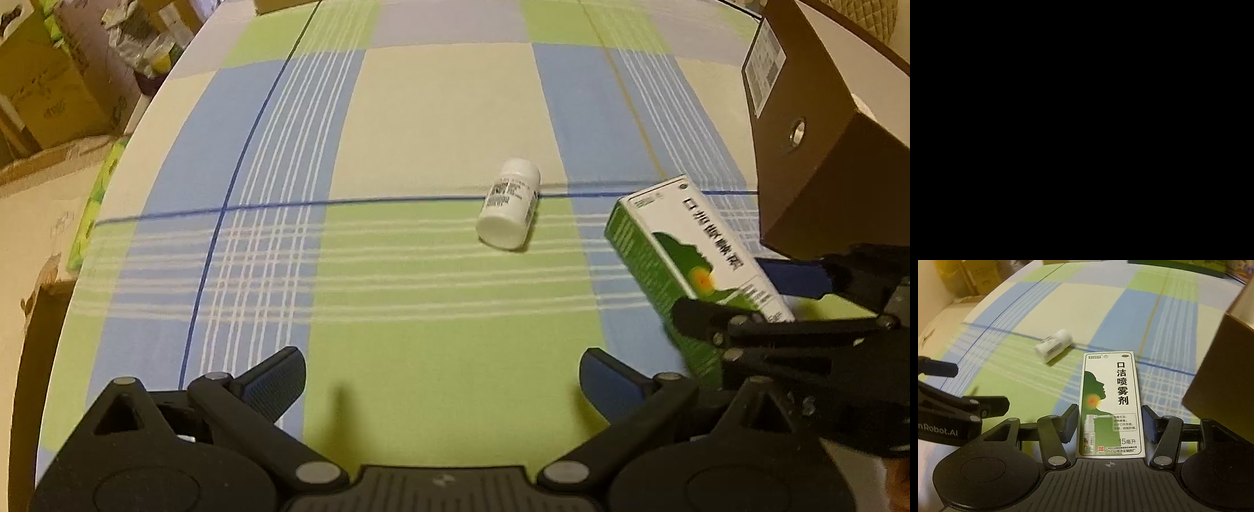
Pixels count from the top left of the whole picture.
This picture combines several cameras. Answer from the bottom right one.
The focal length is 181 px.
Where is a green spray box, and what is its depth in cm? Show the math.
Pixel: (1110, 398)
Edges: (1078, 405), (1140, 404)
Size in the image = √((1140 − 1078)² + (405 − 404)²) = 62 px
Actual size ≈ 4.8 cm
Depth = focal length × actual size ÷ size in the image = 181 × 4.8 ÷ 62 = 14.0 cm
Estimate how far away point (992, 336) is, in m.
0.272
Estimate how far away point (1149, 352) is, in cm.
23.3
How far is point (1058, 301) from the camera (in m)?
0.319
